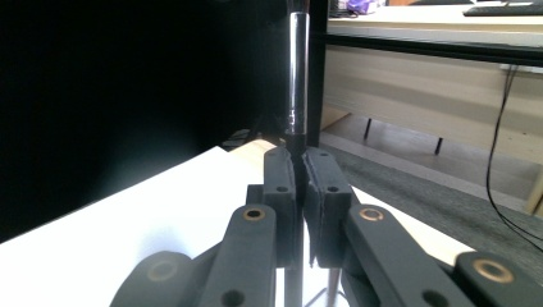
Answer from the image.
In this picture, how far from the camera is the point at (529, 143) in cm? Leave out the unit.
104.2
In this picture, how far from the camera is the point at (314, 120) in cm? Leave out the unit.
134.5
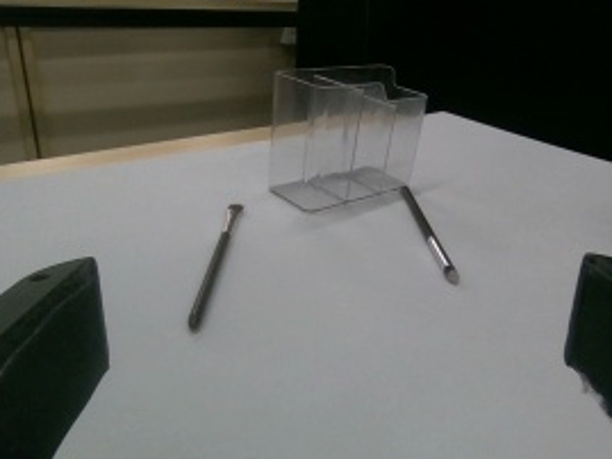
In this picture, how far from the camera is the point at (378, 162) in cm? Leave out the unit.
42.2
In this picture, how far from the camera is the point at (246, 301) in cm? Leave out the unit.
28.5
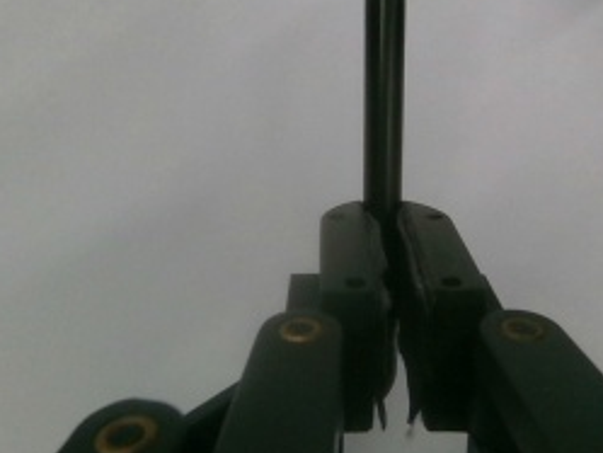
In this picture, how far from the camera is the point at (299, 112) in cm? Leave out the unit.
15.2
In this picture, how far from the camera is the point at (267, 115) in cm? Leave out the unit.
15.2
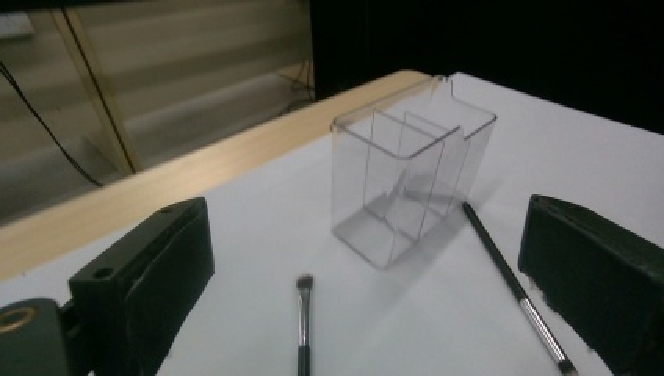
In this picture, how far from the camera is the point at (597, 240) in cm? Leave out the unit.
7.0
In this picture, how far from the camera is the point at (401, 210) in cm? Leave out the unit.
21.6
